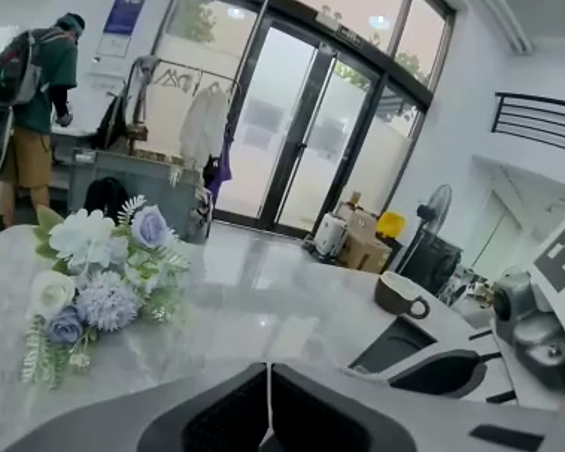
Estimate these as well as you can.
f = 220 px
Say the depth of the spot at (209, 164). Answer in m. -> 2.06 meters
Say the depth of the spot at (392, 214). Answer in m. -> 3.01 meters
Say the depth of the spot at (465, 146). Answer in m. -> 2.99 meters
